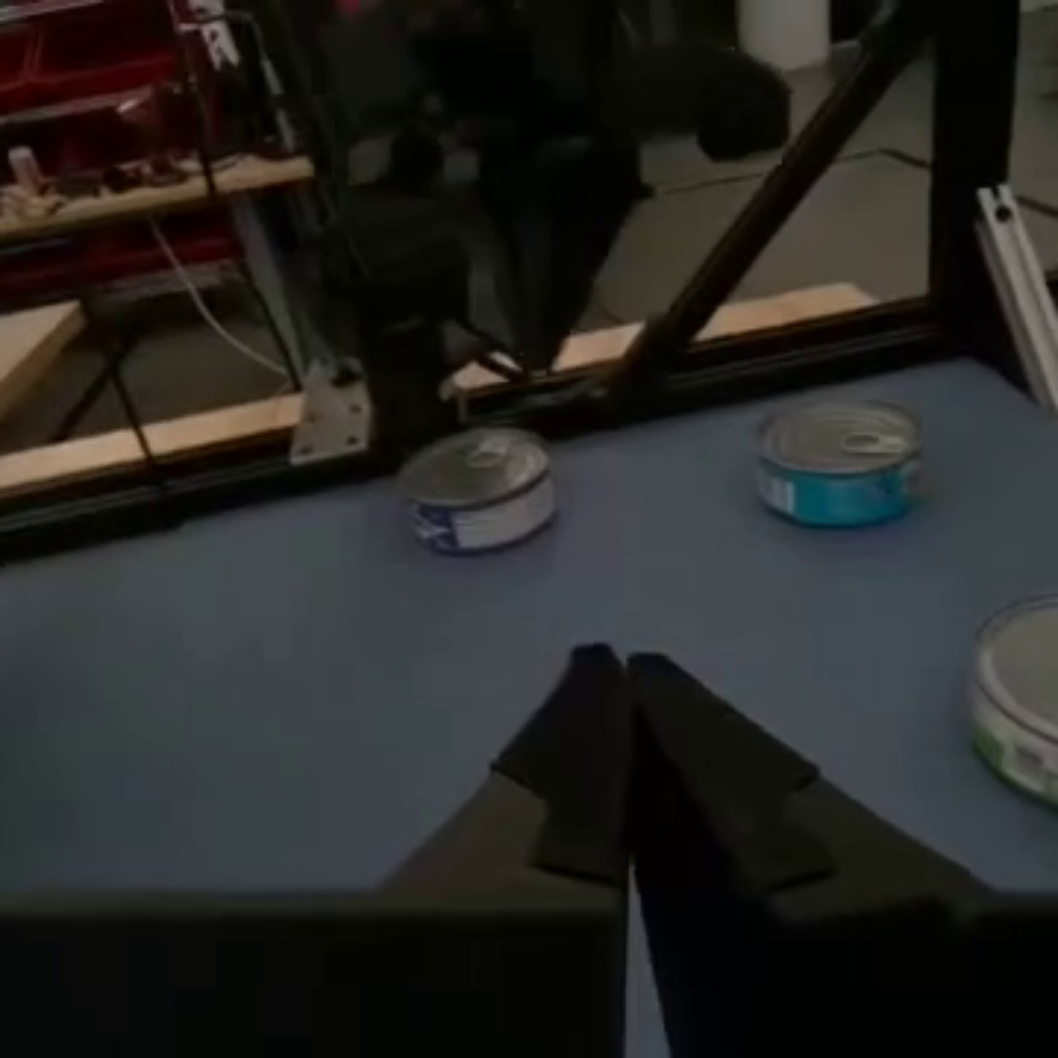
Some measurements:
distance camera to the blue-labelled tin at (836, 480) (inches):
18
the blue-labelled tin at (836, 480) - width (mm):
77
